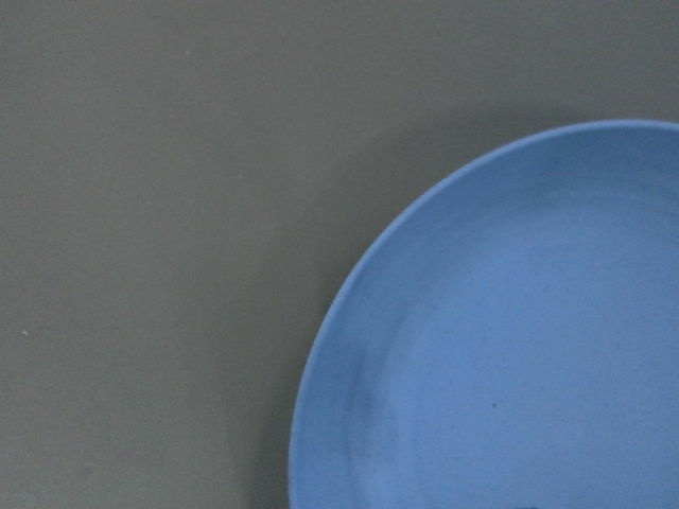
Distance, the spot at [397, 198] to the spot at [223, 189]? Use centimeters. Return JSON.
Answer: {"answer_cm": 6.3}
Depth reading at the spot at [223, 189]? Use centimeters. Return JSON.
Answer: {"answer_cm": 17.5}
Depth to the spot at [579, 35], please. Use centimeters. Return JSON.
Answer: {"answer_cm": 18.4}
Distance, the spot at [486, 460] to the spot at [98, 263]? Use centimeters. Return JSON.
Answer: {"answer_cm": 15.6}
How far from the camera would you say the spot at [487, 263] is? Use centimeters. Return JSON.
Answer: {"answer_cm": 17.7}
